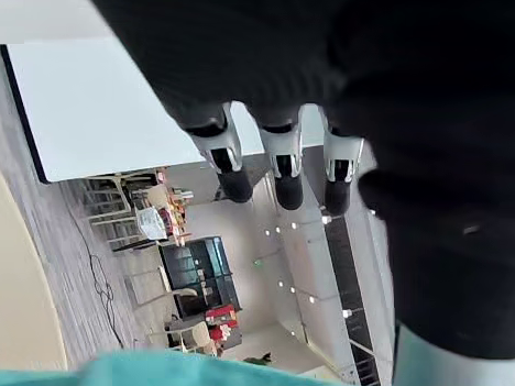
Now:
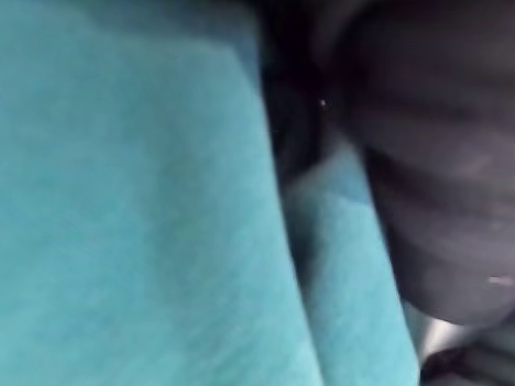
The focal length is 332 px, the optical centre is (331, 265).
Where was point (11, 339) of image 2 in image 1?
out of view
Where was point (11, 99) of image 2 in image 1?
out of view
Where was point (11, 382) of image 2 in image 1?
out of view
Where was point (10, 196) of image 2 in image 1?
out of view
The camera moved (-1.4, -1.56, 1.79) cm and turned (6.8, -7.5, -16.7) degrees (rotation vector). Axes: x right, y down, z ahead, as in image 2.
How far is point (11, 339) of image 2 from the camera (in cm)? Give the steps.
Same point in image 1: out of view, so can't triangulate
Depth by eye ≈ 3.0 cm
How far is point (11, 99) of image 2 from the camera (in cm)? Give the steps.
Same point in image 1: out of view, so can't triangulate
Depth by eye ≈ 3.3 cm
